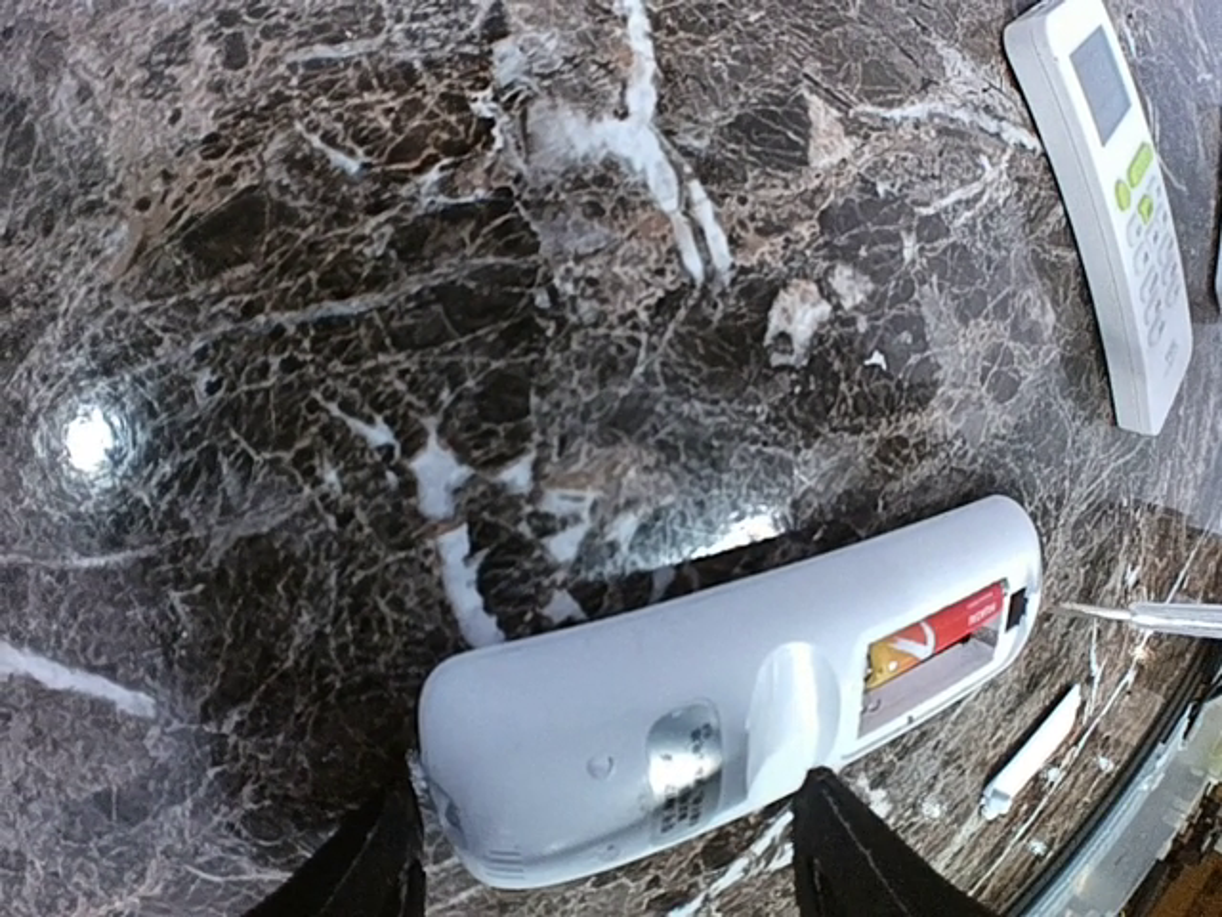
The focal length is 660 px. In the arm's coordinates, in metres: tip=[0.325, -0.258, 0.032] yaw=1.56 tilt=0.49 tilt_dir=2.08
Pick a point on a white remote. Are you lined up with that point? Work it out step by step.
White remote: pixel (1062, 46)
Going straight down, the gripper lands at: (610, 808)
Error right in the image ≈ 0.126 m
Error up in the image ≈ 0.148 m
Image right, in the arm's axes = (cos(yaw), sin(yaw)) = (cos(1.56), sin(1.56)) = (0.011, 1.000)
Image up, in the arm's axes = (-sin(yaw), cos(yaw)) = (-1.000, 0.011)
Move = error right × image right + error up × image up = 0.126 × (0.011, 1.000) + 0.148 × (-1.000, 0.011) = (-0.147, 0.128) m
New position = tip + move = (0.325, -0.258) + (-0.147, 0.128) = (0.178, -0.130) m
Distance to move = √((-0.147)² + 0.128²) = 0.195 m
Lined up (within 0.02 m)? 0.195 ≥ 0.02, so no
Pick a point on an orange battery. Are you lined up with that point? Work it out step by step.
Orange battery: pixel (898, 654)
Going straight down, the gripper lands at: (610, 808)
Error right in the image ≈ 0.056 m
Error up in the image ≈ 0.014 m
Image right, in the arm's axes = (cos(yaw), sin(yaw)) = (cos(1.56), sin(1.56)) = (0.011, 1.000)
Image up, in the arm's axes = (-sin(yaw), cos(yaw)) = (-1.000, 0.011)
Move = error right × image right + error up × image up = 0.056 × (0.011, 1.000) + 0.014 × (-1.000, 0.011) = (-0.013, 0.056) m
New position = tip + move = (0.325, -0.258) + (-0.013, 0.056) = (0.312, -0.202) m
Distance to move = √((-0.013)² + 0.056²) = 0.057 m
Lined up (within 0.02 m)? 0.057 ≥ 0.02, so no
